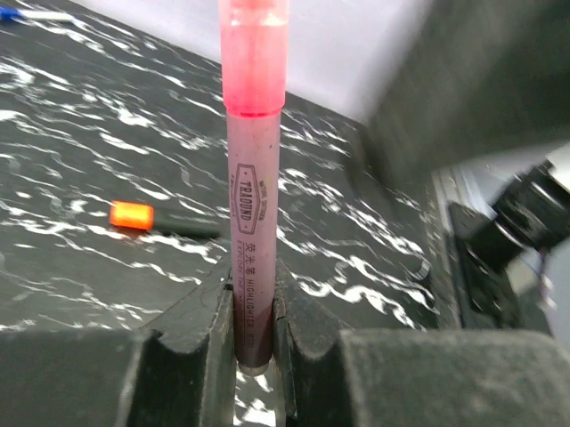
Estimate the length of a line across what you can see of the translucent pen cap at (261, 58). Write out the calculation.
Physical size ≈ 1.2 cm
Edges: (222, 58), (286, 58)
Size in the image = 286 - 222 = 64 px
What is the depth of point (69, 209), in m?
0.360
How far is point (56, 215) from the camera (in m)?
0.352
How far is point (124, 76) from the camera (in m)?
0.536
